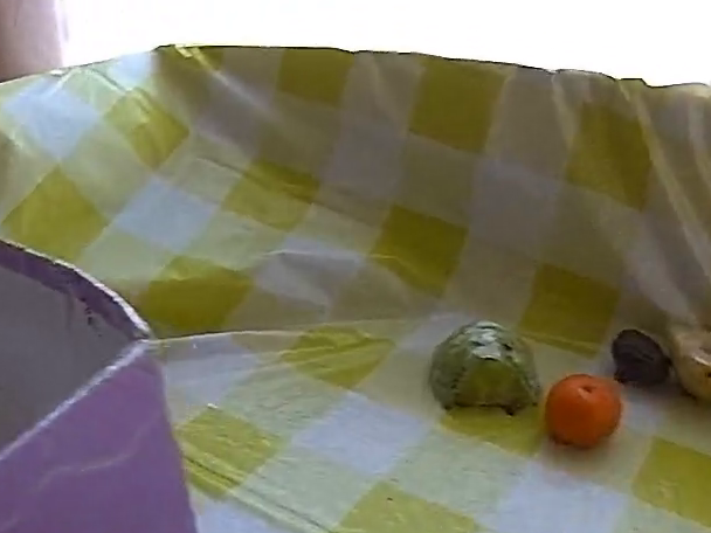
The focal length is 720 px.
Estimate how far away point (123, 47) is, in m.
0.59
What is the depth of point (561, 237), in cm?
44.3
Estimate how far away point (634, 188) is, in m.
0.41
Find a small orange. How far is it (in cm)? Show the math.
Position in the image: (587, 403)
Endpoints: (573, 447), (592, 374)
Apparent span = √((592 - 573)² + (447 - 374)²) = 75 px
True span ≈ 3.9 cm
Depth = focal length × true span / apparent span = 720 × 3.9 / 75 = 37.4 cm
